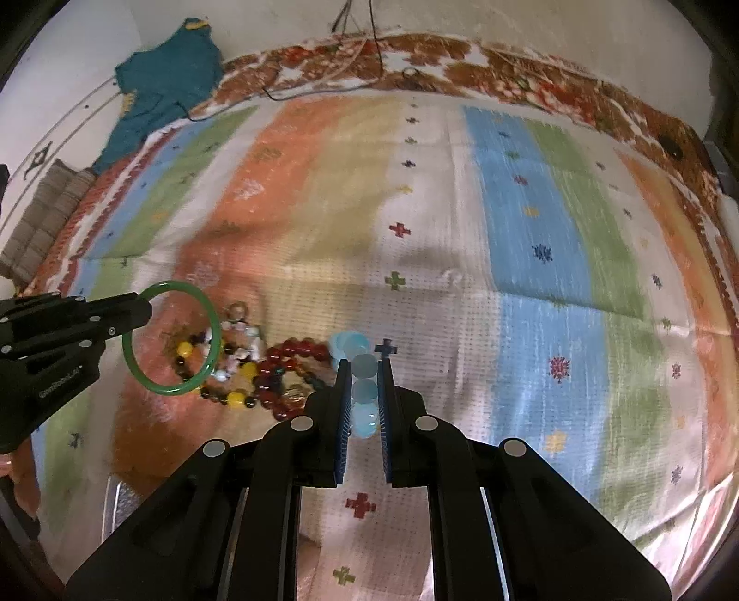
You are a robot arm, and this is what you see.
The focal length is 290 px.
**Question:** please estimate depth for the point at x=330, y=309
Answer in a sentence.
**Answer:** The camera is separated from the point at x=330, y=309 by 22.2 cm.

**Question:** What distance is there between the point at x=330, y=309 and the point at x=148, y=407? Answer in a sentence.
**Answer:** The real-world distance between the point at x=330, y=309 and the point at x=148, y=407 is approximately 19.0 cm.

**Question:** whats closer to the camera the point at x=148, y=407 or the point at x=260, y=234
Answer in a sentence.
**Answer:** Weighing the point at x=148, y=407 against the point at x=260, y=234 for camera distance, the nearer is the point at x=148, y=407.

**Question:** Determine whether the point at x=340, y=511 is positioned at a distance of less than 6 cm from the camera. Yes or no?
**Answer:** no

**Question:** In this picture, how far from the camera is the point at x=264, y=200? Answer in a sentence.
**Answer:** The camera depth at the point at x=264, y=200 is 29.3 cm.

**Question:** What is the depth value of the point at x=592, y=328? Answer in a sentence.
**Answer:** Seen from the camera, the point at x=592, y=328 lies at a depth of 19.4 cm.

